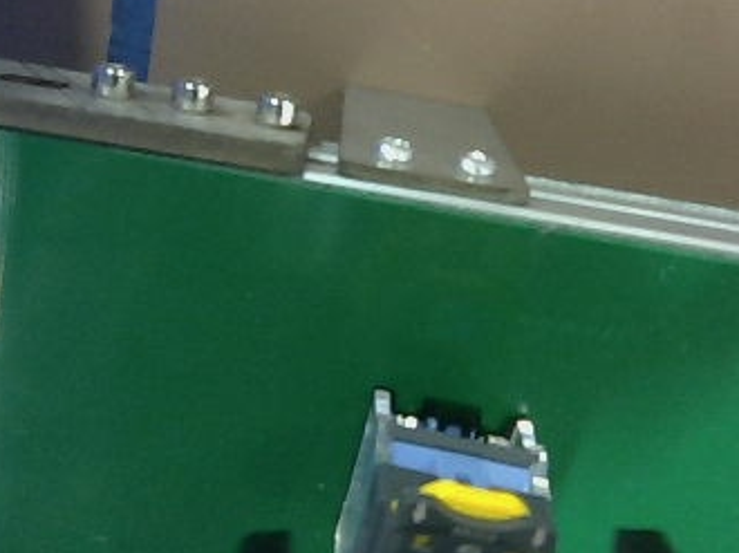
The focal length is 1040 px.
Prompt: Please compare pixel 301,538 and pixel 634,59 and say which is nearer to the camera. Tell me briefly.
Response: Closer: pixel 301,538

Prompt: What's the z-distance of pixel 14,104 from the camera? Tell me briefly.
Response: 16.6 cm or so.

Prompt: Depth to pixel 547,366, please. Tell me briefly.
Response: Roughly 18.5 cm.

Prompt: How much distance separates the camera from pixel 265,422? Tell me briefly.
Response: Approximately 18.9 cm.

Prompt: In three-dimensional space, how far apart are pixel 713,254 and pixel 301,538? Answer in a sentence.
Response: My estimate is 9.1 cm.

Prompt: How far off is pixel 713,254 from whoever took this picture? Answer in a sentence.
Response: It's roughly 17.5 cm from the lens.

Prompt: Distance, pixel 634,59 to pixel 314,260? Answer in a sentence.
Response: I'd say 10.0 cm.

Prompt: Along the viewing direction, how far away is pixel 314,260? Tell me briefly.
Response: 17.7 cm from the camera.

